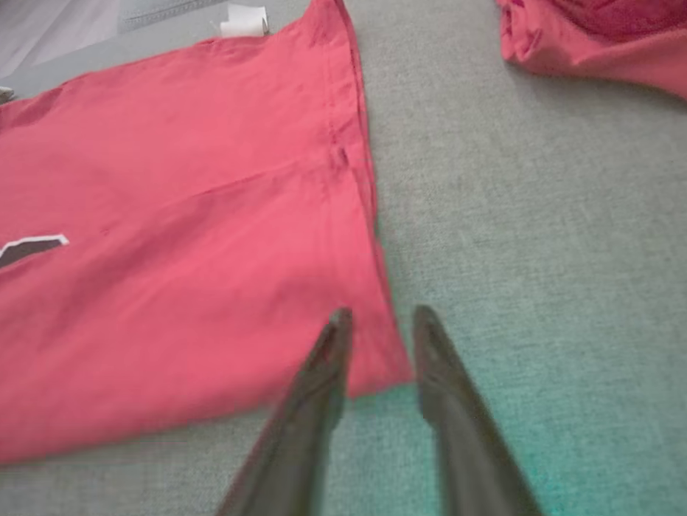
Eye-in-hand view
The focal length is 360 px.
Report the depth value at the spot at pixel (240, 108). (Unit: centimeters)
approx. 19.6 cm
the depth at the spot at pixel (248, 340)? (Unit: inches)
approx. 4.8 in
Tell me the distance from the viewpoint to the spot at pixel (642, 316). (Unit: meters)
approx. 0.107 m
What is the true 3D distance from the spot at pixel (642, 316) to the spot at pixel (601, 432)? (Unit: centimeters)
approx. 4.1 cm
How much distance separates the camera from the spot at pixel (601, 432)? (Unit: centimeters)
approx. 9.4 cm
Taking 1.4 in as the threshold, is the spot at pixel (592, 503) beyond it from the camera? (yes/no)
yes
